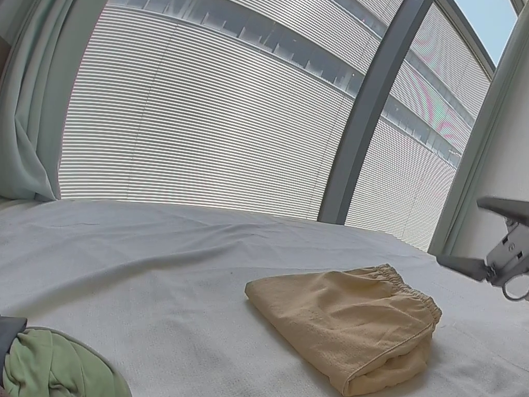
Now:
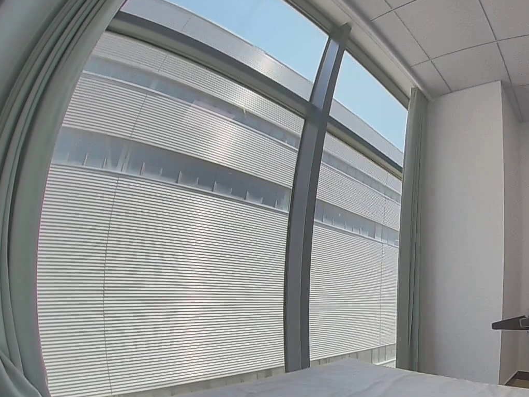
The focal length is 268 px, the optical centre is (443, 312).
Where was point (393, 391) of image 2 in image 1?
[433, 267]
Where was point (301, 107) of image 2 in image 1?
out of view
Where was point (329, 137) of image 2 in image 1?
[434, 9]
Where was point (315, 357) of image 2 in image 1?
[351, 220]
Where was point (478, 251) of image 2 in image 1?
out of view
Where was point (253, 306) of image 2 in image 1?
[306, 144]
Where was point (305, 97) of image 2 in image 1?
out of view
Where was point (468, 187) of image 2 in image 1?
out of view
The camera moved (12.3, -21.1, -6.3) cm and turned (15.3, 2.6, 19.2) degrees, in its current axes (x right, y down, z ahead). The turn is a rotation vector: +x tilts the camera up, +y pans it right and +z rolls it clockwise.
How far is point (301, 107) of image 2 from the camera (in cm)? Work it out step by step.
Match in image 1: out of view, so can't triangulate
Depth ≈ 135.3 cm
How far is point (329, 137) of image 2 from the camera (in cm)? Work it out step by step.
Match in image 1: (434, 9)
Lens distortion: too large to triangulate
Depth ≈ 161.7 cm
